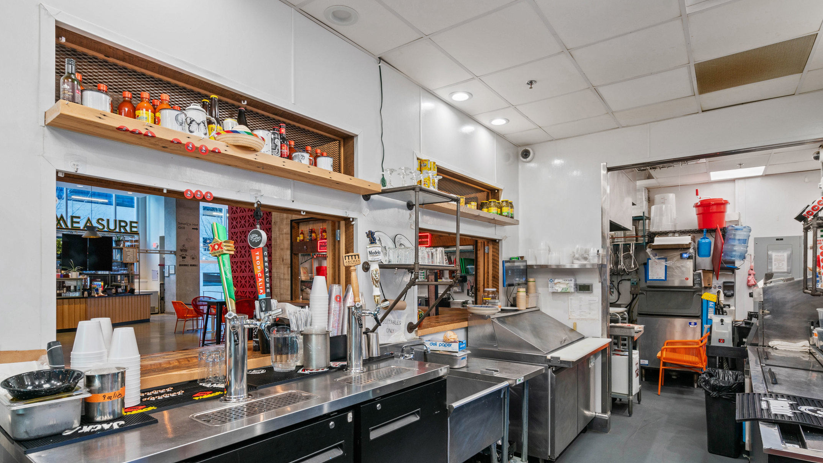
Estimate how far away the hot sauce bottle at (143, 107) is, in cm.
184.8
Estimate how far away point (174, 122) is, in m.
1.936
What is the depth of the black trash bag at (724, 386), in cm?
356.6
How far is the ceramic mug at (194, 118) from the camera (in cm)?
200.4
